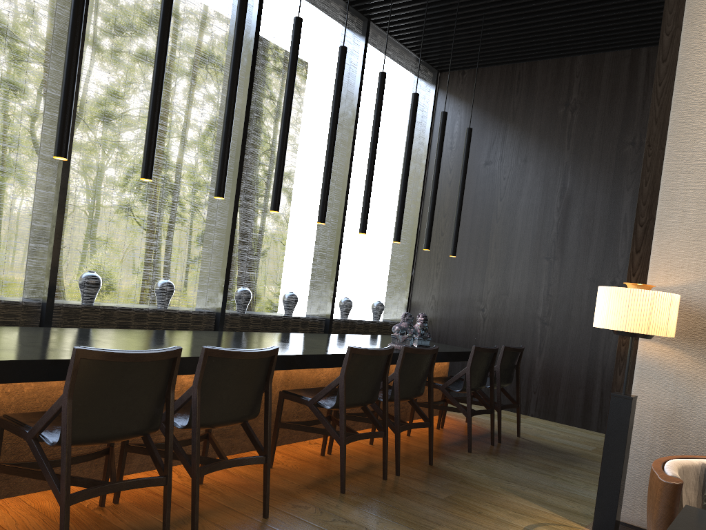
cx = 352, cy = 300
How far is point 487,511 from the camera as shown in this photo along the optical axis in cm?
345

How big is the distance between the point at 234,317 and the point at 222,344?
1664 mm

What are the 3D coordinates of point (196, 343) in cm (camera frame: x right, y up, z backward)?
(-95, -25, -369)

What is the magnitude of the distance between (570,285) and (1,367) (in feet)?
18.1

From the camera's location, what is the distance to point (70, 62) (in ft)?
9.23

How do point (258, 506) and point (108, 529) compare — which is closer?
point (108, 529)

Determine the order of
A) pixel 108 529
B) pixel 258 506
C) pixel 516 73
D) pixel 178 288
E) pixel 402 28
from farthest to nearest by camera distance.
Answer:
pixel 516 73 > pixel 402 28 > pixel 178 288 > pixel 258 506 > pixel 108 529

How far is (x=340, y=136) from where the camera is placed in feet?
21.3

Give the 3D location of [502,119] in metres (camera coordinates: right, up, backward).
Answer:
(1.73, 2.10, -7.05)

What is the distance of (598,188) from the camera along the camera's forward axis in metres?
6.37

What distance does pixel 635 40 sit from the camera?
6047 millimetres

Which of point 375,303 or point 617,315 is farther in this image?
point 375,303

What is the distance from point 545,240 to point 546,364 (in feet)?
4.43

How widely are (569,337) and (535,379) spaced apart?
0.59 metres

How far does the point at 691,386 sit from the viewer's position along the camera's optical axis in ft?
10.2

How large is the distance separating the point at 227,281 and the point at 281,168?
1590 millimetres

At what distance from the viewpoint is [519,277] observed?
6.83 meters

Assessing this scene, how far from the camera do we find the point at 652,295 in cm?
286

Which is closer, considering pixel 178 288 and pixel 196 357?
pixel 196 357

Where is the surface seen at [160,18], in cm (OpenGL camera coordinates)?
(-100, 147, -318)

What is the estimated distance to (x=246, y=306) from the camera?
18.5ft

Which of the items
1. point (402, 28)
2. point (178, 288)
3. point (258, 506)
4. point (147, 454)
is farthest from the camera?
point (402, 28)

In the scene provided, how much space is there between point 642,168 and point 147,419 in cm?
280
